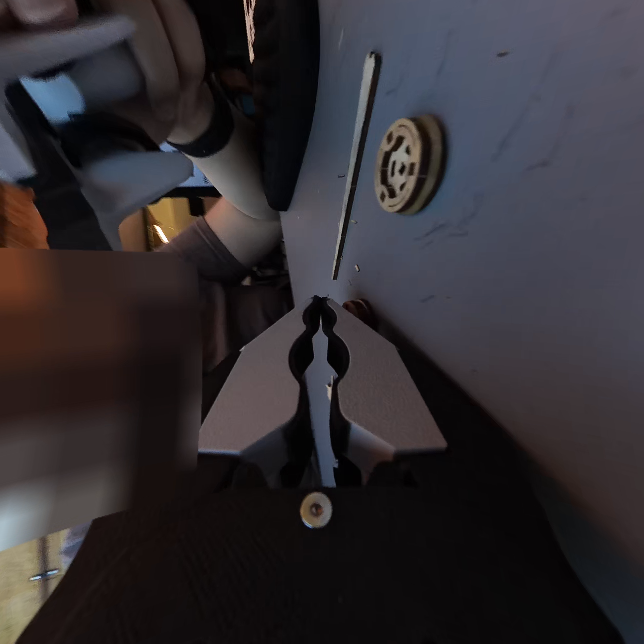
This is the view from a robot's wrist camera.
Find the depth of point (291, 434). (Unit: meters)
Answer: 0.071 meters, roughly.
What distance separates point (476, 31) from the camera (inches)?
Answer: Around 2.5 inches.
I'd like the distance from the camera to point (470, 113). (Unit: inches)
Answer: Close to 2.7 inches.
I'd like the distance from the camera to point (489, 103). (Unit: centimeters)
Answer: Close to 6.3 centimeters.
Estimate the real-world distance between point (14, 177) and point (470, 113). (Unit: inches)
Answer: 4.9 inches
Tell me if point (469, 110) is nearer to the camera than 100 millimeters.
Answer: yes
